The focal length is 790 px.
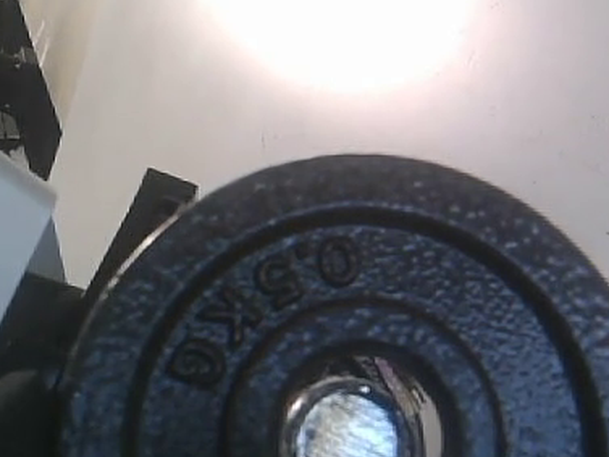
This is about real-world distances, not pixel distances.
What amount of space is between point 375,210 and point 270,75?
15.70 inches

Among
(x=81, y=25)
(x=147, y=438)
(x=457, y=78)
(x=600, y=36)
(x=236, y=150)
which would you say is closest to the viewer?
(x=147, y=438)

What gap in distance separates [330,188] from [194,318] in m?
0.024

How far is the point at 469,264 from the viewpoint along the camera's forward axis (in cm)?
10.4

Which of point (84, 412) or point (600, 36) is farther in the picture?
point (600, 36)

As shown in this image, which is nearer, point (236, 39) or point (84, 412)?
point (84, 412)

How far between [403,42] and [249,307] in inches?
11.29

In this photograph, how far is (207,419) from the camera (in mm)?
102

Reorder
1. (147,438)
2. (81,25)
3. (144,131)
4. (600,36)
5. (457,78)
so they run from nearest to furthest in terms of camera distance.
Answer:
1. (147,438)
2. (600,36)
3. (457,78)
4. (144,131)
5. (81,25)

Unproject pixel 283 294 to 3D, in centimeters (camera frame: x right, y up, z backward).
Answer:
(-0.3, -0.9, -10.4)

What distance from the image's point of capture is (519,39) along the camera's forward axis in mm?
300

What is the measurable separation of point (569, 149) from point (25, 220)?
174 mm

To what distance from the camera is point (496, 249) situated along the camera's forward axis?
10.3 centimetres

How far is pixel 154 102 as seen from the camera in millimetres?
683

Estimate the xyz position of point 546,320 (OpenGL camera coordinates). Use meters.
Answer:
(0.032, -0.012, -0.103)

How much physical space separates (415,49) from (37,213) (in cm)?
21.2

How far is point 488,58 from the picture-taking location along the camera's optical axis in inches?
12.34

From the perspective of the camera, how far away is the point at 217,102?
1.830 feet

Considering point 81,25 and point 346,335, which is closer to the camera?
point 346,335

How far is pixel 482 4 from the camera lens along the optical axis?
12.79 inches

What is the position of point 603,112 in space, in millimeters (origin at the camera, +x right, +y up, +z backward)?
(98, 38, -258)

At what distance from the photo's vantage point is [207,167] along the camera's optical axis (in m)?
0.547
